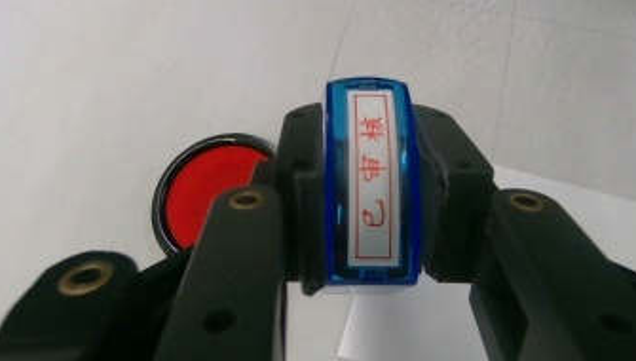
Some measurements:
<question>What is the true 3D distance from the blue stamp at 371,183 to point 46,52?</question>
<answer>It comes to 9.3 inches.</answer>
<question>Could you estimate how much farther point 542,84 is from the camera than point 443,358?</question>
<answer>Close to 1.7 inches.</answer>
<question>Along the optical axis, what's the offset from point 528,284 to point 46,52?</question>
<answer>7.1 inches, approximately.</answer>
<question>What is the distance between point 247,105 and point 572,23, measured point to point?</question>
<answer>Somewhere around 7.4 inches.</answer>
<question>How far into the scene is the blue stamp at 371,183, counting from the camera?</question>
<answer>The depth is 3.8 inches.</answer>
